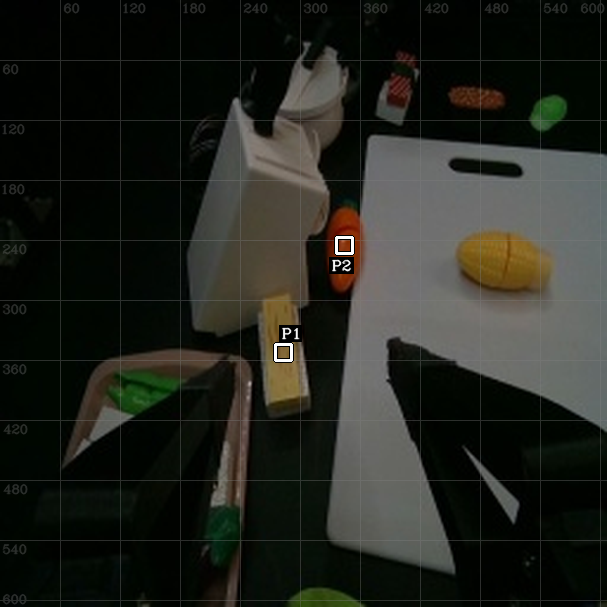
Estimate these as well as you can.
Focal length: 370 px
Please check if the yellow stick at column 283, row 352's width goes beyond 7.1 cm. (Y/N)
N
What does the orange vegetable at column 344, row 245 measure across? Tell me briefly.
It's about 3 cm across.
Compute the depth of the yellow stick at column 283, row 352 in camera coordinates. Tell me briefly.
The depth is 30 cm.
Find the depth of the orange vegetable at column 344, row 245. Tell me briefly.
Close to 35 cm.
